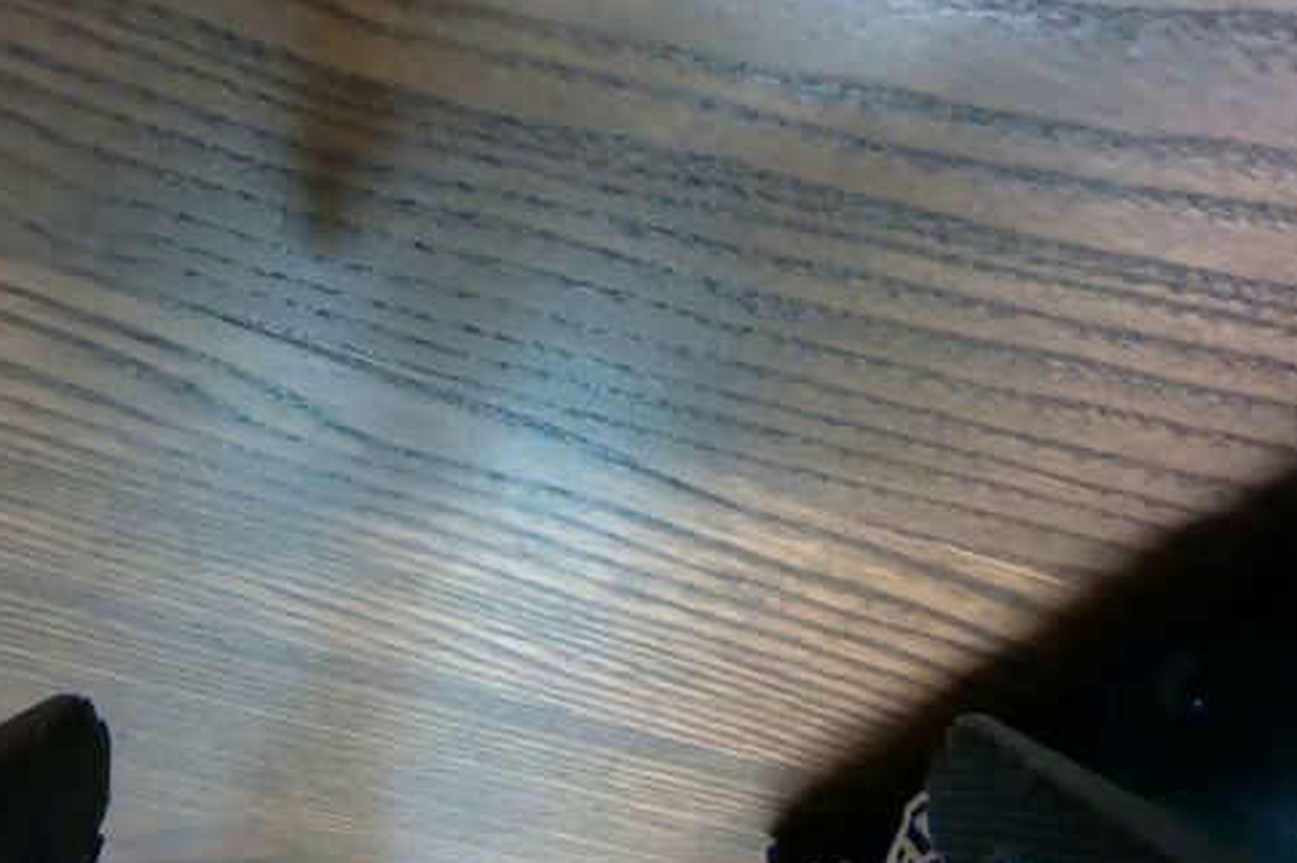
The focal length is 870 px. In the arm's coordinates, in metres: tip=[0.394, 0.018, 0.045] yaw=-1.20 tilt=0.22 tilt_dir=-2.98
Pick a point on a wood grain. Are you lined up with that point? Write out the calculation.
Wood grain: pixel (454, 368)
Where the gripper would land: (537, 441)
Gap right in the picture: about -0.013 m
Gap up in the picture: about 0.014 m
Picture right, in the arm's axes = (cos(yaw), sin(yaw)) = (cos(-1.20), sin(-1.20)) = (0.362, -0.932)
Picture up, in the arm's axes = (-sin(yaw), cos(yaw)) = (0.932, 0.362)
Move = gap right * picture right + gap up * picture up = -0.013 * (0.362, -0.932) + 0.014 * (0.932, 0.362) = (0.008, 0.017) m
New position = tip + move = (0.394, 0.018) + (0.008, 0.017) = (0.402, 0.035) m
Distance to move = sqrt(0.008^2 + 0.017^2) = 0.019 m
Lined up (within 0.02 m)? 0.019 < 0.02, so yes
